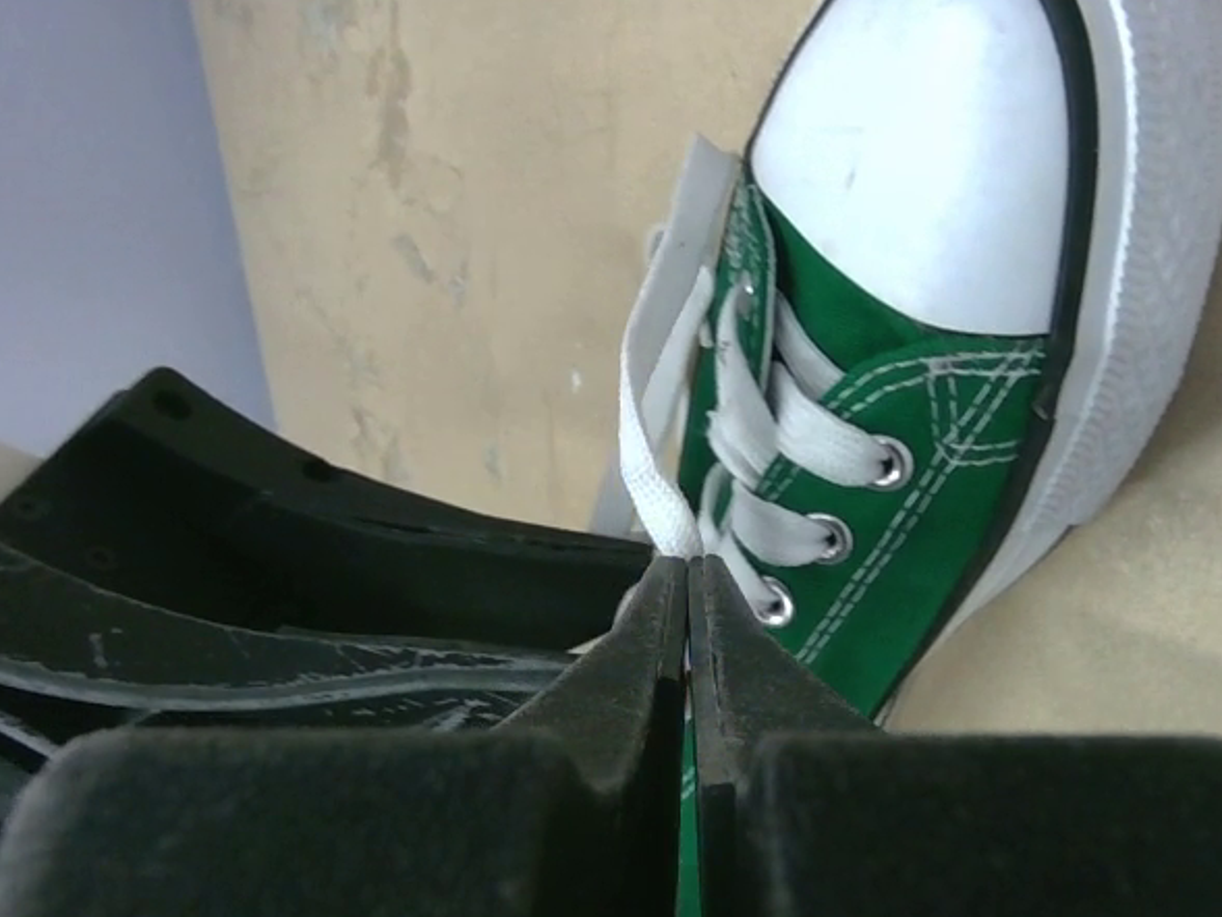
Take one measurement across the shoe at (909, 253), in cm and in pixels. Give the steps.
Actual size: about 8.3 cm
Edge pixels: (751, 144), (1154, 422)
Size in the image = sqrt((1154 - 751)^2 + (422 - 144)^2) = 490 px
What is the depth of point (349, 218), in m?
0.42
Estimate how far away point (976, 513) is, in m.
0.15
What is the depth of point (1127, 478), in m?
0.16
